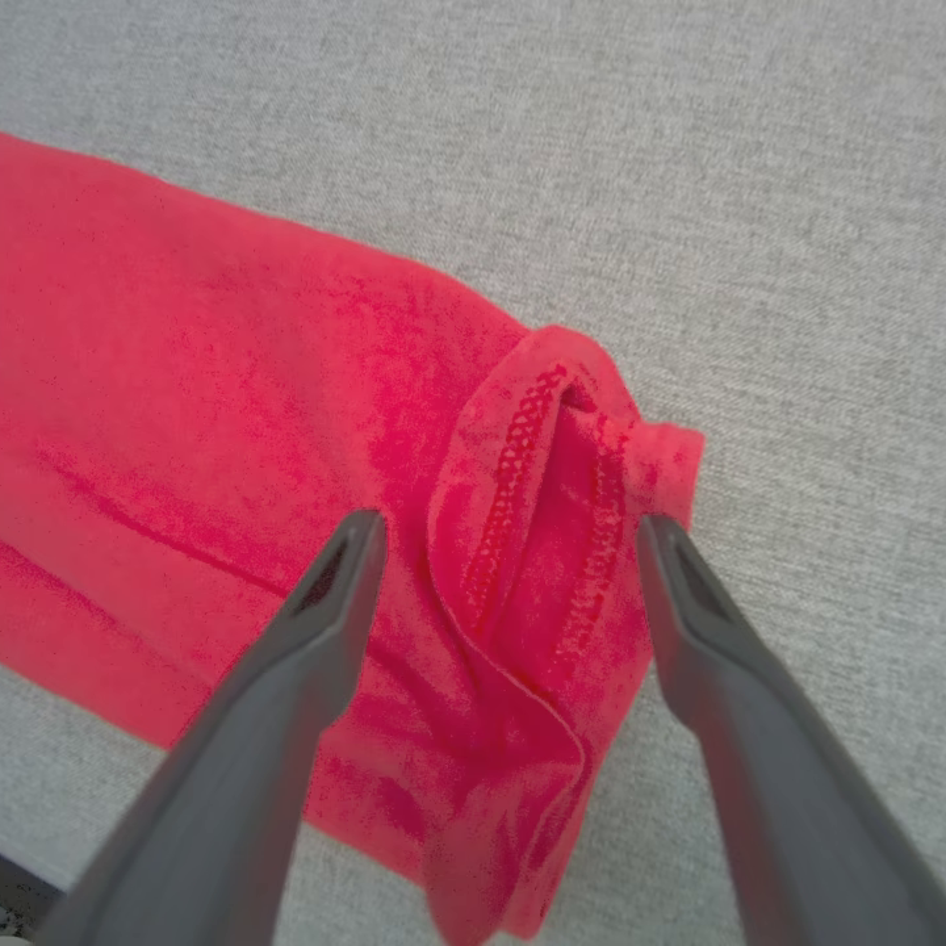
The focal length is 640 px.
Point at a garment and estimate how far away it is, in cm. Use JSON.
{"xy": [63, 382], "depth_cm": 15.5}
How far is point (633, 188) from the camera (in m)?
0.156
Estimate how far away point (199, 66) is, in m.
0.189
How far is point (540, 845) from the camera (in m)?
0.119
